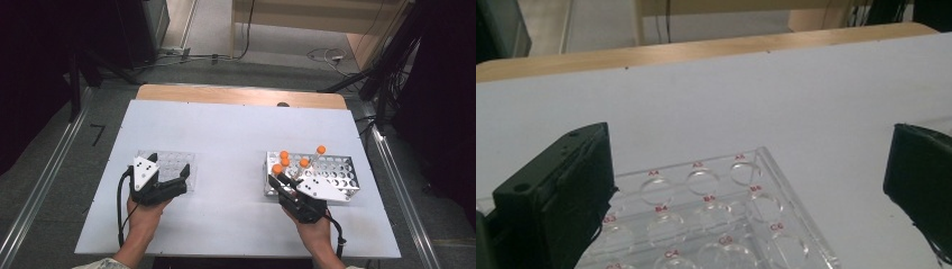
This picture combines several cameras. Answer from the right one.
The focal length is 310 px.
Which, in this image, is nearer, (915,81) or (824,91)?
(824,91)

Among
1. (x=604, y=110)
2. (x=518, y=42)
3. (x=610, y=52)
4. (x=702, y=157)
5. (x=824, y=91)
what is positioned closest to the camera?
(x=702, y=157)

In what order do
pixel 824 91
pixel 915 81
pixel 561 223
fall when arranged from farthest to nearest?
pixel 915 81 > pixel 824 91 > pixel 561 223

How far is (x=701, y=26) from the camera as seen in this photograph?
2298 millimetres

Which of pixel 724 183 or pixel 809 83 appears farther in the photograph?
pixel 809 83

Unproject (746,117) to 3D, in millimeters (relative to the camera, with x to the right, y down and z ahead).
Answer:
(33, -18, 327)

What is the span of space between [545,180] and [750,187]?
114 millimetres

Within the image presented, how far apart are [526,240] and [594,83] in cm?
32.9

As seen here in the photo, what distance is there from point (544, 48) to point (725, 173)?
2.195 m

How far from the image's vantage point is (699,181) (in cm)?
16.5

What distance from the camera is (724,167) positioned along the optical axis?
0.566 feet

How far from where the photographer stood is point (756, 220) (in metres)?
0.148

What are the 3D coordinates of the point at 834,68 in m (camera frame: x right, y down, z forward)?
(0.164, -0.090, 0.423)

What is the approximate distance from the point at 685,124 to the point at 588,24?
2.366m

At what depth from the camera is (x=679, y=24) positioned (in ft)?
7.521

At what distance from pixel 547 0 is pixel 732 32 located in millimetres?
1724

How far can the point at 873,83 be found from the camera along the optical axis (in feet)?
1.296

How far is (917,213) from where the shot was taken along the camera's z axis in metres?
0.086

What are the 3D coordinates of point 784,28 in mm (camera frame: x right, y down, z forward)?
(533, -805, 2352)

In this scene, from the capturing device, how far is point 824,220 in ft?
0.761

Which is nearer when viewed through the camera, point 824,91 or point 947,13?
point 824,91

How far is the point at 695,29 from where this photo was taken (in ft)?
7.362

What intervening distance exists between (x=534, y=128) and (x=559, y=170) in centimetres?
26.7
